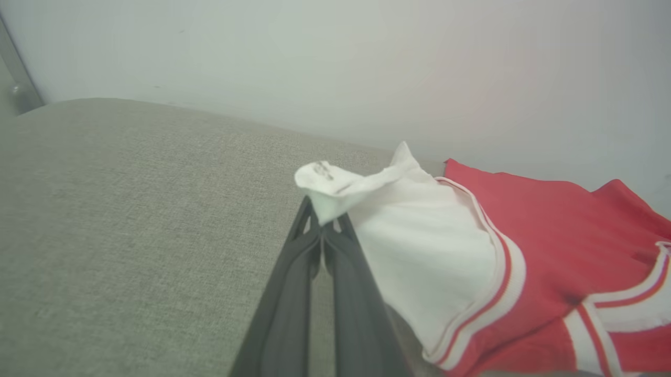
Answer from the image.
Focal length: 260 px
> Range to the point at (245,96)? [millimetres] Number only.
488
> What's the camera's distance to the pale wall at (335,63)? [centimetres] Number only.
43.7
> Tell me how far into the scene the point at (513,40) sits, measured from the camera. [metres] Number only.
0.395
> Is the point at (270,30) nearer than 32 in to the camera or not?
yep
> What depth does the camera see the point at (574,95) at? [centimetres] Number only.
43.9
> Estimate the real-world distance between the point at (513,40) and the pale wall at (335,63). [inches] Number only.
11.3
